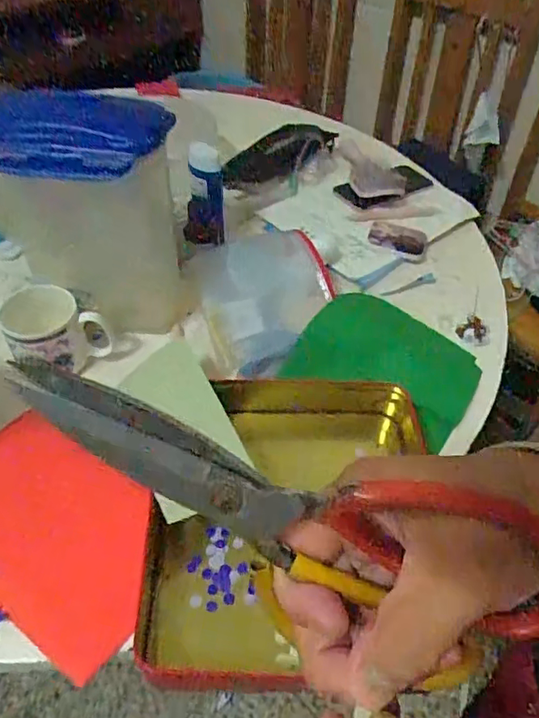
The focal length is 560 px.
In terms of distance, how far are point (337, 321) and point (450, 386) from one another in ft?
0.511

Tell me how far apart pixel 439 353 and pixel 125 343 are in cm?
37.0

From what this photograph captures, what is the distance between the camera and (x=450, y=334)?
68.3cm

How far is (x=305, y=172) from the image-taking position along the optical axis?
3.002 feet

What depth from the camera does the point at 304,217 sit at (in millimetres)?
817

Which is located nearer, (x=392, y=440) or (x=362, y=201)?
(x=392, y=440)

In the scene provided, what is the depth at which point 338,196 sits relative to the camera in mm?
860

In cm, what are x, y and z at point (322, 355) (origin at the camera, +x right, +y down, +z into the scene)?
(6.1, -0.4, 63.5)

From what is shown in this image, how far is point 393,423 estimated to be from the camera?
1.940 ft

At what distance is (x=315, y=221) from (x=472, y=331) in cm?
27.9

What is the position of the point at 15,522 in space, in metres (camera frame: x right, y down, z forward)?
(-0.225, 0.145, 0.493)

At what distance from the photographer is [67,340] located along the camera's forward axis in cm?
58.7

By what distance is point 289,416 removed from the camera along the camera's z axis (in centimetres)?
59.1

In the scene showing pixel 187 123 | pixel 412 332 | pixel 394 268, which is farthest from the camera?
pixel 187 123

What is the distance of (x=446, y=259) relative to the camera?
77.6 centimetres

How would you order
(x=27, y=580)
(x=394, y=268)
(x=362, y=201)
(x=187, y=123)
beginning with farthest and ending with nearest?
(x=187, y=123) → (x=362, y=201) → (x=394, y=268) → (x=27, y=580)

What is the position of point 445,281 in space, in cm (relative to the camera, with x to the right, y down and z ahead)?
(23.2, -10.2, 73.4)

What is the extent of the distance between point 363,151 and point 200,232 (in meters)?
0.372

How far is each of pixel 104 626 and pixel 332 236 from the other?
1.835ft

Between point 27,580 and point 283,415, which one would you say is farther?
point 283,415

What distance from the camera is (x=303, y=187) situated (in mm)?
897

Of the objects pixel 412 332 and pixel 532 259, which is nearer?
pixel 412 332

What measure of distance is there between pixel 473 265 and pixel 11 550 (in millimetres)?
642
